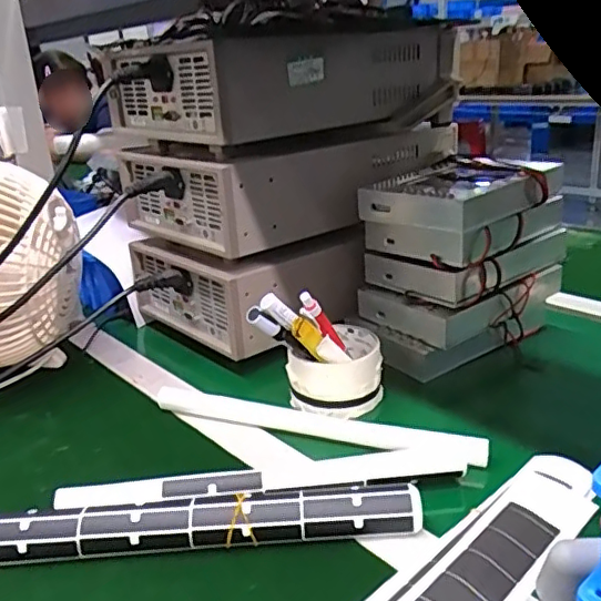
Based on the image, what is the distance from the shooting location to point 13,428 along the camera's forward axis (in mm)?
593

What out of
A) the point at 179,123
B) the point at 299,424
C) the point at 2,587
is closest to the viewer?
the point at 2,587

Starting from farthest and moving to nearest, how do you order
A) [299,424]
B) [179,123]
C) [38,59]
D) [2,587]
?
[38,59]
[179,123]
[299,424]
[2,587]

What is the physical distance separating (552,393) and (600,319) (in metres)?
0.105

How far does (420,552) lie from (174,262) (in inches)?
17.24

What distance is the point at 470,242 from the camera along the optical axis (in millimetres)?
609

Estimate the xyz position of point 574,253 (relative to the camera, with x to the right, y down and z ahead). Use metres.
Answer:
(0.418, -0.072, 0.976)

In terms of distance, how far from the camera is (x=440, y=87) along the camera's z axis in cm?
73.3

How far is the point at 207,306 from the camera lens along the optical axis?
0.697 m

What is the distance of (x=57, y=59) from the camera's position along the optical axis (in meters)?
2.226

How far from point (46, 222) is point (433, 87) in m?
0.447

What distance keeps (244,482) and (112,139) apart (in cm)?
46.7

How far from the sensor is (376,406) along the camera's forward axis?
1.956ft

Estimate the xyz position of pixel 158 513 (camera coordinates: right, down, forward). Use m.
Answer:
(-0.095, 0.142, 0.427)

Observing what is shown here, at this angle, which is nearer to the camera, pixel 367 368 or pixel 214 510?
pixel 214 510

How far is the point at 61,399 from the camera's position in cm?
64.3

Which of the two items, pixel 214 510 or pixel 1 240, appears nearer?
pixel 214 510

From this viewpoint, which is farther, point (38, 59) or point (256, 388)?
point (38, 59)

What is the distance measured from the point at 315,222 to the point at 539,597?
16.95 inches

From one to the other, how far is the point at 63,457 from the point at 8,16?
0.505 meters

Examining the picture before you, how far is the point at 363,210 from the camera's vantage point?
65.0cm

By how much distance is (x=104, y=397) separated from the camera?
2.114 ft

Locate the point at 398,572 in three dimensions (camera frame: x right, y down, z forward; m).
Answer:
(0.060, 0.167, 0.392)
